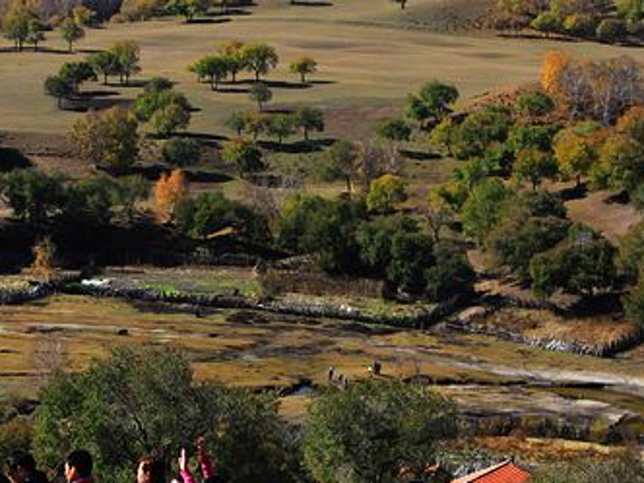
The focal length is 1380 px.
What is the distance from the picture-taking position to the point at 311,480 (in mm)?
45554

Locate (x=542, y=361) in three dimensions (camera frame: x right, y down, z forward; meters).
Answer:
(12.15, 6.70, 80.67)

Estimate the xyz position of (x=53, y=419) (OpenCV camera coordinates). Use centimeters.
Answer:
(-792, 530, 4036)

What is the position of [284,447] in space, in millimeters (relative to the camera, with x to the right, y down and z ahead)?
(-1135, 5907, 40264)

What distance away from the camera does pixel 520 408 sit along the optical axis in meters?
68.2

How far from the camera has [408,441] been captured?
43.1m

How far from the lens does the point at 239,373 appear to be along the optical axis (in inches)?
2793

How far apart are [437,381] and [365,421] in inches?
1171

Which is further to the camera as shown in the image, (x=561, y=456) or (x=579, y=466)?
(x=561, y=456)

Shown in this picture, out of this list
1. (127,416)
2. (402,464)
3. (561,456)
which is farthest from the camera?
(561,456)

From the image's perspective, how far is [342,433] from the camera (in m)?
43.1

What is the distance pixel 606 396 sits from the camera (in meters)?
73.0

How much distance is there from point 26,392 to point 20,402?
2254 mm

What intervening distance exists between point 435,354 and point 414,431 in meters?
37.3

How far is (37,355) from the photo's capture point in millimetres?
69181

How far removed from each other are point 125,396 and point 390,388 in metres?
11.6

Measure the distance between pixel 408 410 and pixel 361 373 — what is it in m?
28.5

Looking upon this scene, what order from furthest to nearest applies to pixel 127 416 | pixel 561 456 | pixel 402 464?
pixel 561 456, pixel 402 464, pixel 127 416

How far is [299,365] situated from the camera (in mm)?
74603

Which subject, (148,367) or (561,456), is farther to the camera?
(561,456)

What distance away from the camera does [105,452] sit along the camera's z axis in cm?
3668

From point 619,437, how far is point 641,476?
26.6 m
